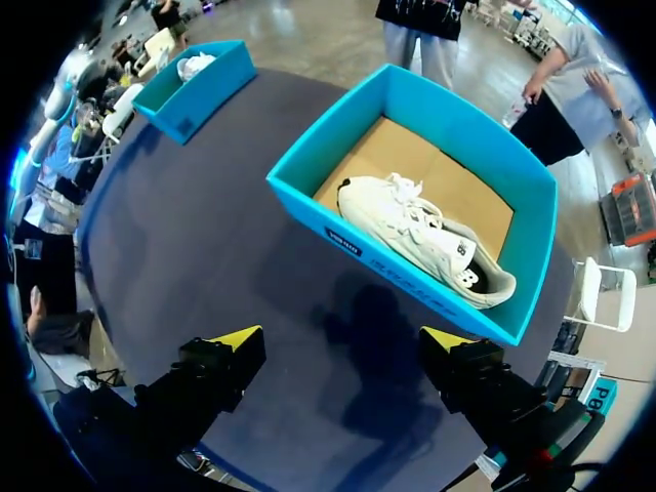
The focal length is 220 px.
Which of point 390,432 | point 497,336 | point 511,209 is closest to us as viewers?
point 497,336

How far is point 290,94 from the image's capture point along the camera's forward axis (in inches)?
16.51

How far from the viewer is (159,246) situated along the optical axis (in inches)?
14.17

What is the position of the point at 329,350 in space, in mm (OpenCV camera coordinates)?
(-21, 159, 325)

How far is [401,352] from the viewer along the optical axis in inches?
12.65

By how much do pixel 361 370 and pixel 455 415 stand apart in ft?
0.770

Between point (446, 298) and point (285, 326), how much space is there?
251 millimetres

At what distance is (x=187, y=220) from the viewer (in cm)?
36.8

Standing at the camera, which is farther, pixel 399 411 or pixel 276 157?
pixel 276 157

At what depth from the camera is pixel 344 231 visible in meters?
0.225

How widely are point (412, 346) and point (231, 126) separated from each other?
0.608 m

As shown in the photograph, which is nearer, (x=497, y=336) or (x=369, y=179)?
(x=497, y=336)

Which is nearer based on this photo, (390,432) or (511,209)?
(390,432)

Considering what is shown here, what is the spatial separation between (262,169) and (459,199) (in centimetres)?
38.5

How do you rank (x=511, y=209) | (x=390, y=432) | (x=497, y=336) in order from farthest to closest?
(x=511, y=209)
(x=390, y=432)
(x=497, y=336)

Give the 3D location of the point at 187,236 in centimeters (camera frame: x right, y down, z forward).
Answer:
(-32.2, -3.3, 36.2)

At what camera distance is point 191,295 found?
34.1cm

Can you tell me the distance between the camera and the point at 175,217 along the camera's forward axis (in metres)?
0.370

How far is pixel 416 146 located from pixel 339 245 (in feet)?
0.853

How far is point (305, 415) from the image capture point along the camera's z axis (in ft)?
0.993

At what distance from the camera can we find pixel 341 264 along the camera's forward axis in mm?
348

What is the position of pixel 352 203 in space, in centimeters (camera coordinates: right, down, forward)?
(1.3, -6.8, 29.7)

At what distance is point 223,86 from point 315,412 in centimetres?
77.9
